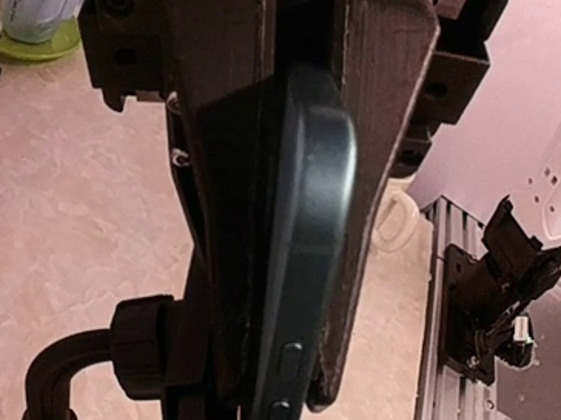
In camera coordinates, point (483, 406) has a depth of 480mm.
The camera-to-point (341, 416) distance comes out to 398mm.
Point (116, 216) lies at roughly 436mm from the camera.
